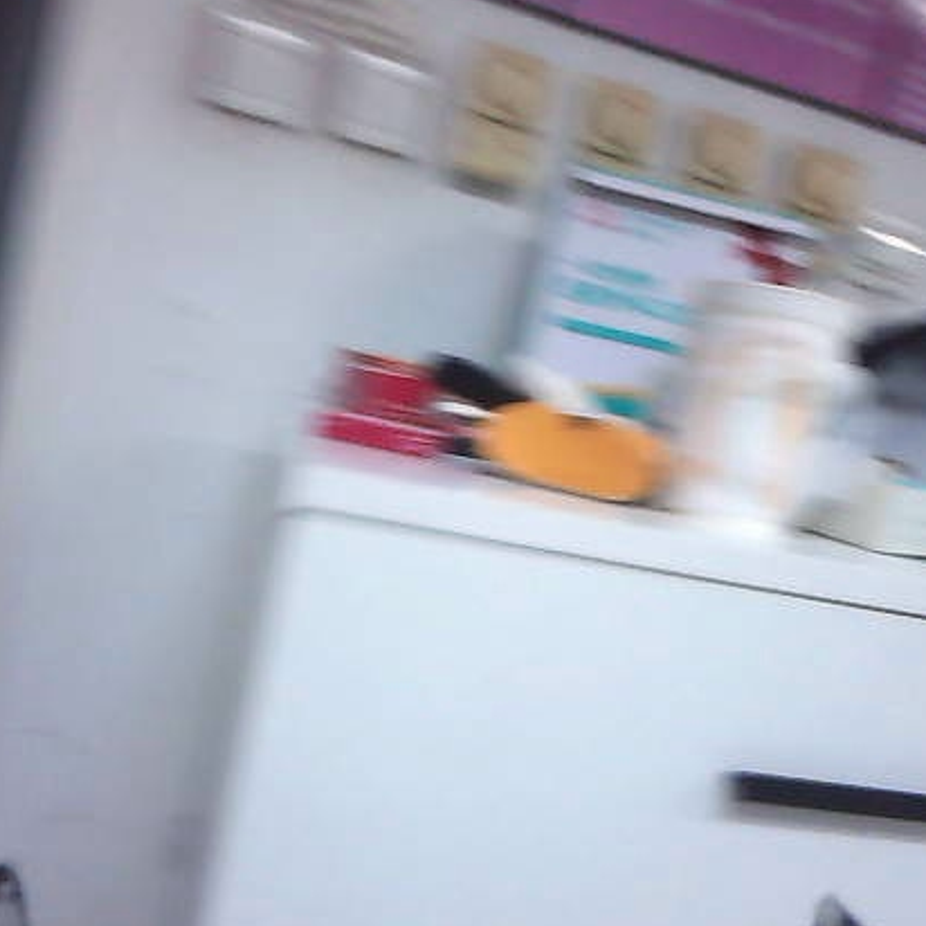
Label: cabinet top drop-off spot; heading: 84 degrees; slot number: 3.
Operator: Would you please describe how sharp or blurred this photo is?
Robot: The photo is noticeably blurred, as if the camera was moving.
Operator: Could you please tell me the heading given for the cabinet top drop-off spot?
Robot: The heading given for the cabinet top drop-off spot is 84 degrees.
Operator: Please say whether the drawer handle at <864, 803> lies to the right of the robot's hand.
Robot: Yes
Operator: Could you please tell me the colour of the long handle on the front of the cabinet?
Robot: The handle is black.
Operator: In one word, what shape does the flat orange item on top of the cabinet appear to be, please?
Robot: Oval
